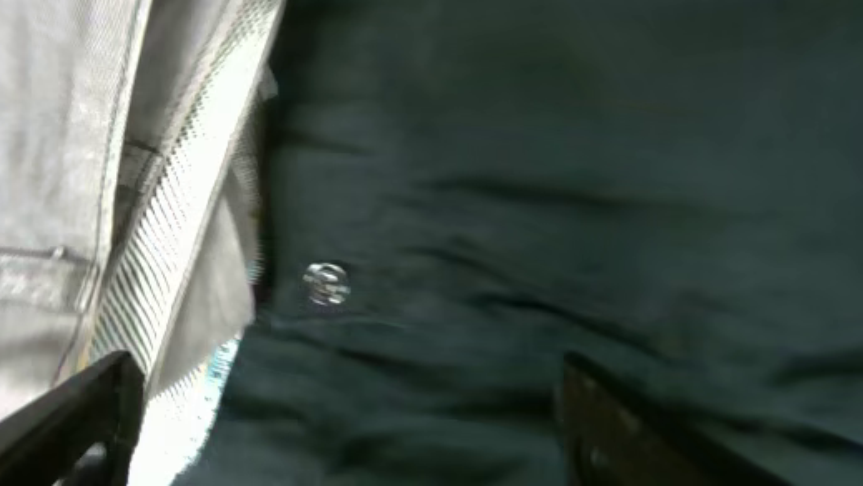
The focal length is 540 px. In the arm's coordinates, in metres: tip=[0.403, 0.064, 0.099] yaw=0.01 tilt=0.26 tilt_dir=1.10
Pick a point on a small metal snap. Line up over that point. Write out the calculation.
Small metal snap: at (326, 283)
Going straight down, the gripper lands at: (313, 217)
Error right in the image ~ 0.005 m
Error up in the image ~ -0.027 m
Image right, in the arm's axes = (cos(yaw), sin(yaw)) = (cos(0.01), sin(0.01)) = (1.000, 0.010)
Image up, in the arm's axes = (-sin(yaw), cos(yaw)) = (-0.010, 1.000)
Move = error right * image right + error up * image up = 0.005 * (1.000, 0.010) + (-0.027) * (-0.010, 1.000) = (0.005, -0.027) m
New position = tip + move = (0.403, 0.064) + (0.005, -0.027) = (0.408, 0.037) m
Length of the move = sqrt(0.005**2 + (-0.027)**2) = 0.027 m
Lined up before moving (within 0.02 m)? 0.027 >= 0.02, so no
